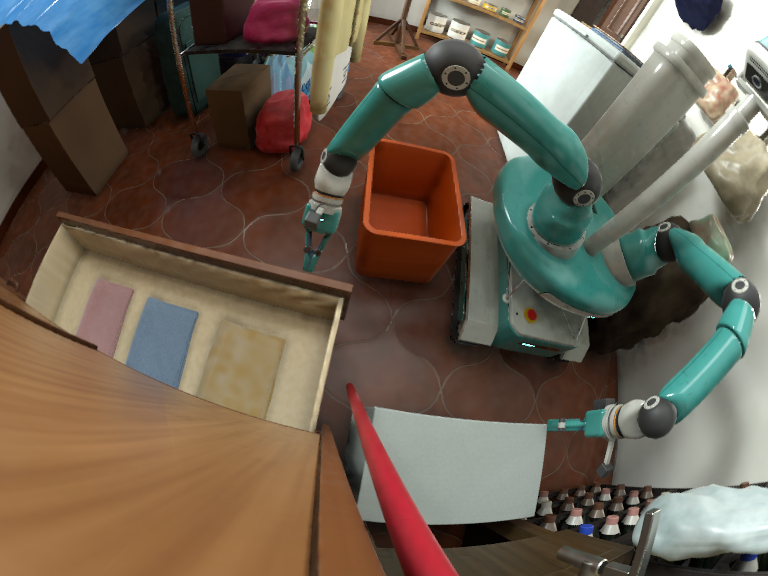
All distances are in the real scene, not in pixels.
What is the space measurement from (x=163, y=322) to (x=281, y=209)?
55.4 centimetres

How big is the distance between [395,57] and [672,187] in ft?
6.66

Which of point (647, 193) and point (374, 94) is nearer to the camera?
point (374, 94)

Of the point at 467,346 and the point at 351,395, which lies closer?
the point at 351,395

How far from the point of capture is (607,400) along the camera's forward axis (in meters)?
0.40

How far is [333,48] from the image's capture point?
0.56 meters

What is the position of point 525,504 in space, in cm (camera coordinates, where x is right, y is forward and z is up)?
(27.4, 41.5, -42.0)

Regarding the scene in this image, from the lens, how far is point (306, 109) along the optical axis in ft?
3.43

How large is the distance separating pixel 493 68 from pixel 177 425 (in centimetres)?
54.3

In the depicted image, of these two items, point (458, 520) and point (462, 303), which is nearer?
point (458, 520)

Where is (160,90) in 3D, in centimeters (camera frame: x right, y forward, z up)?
(-118.8, 98.5, 104.9)

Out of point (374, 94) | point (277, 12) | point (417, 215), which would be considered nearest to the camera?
point (374, 94)

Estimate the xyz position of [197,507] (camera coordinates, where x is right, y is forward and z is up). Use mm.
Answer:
(-65, 68, -77)

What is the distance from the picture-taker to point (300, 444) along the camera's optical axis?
292 millimetres

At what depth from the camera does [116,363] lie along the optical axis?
36.7cm

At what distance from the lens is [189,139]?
103.4 centimetres

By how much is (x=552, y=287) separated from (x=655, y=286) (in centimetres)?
50.0

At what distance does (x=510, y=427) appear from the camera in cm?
47.5

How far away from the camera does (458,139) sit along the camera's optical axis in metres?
1.35

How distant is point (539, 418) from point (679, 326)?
0.69 metres

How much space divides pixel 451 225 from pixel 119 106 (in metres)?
1.74

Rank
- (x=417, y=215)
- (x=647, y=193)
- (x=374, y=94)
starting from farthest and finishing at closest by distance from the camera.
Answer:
(x=417, y=215), (x=647, y=193), (x=374, y=94)

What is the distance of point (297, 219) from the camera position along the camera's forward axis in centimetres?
97.1
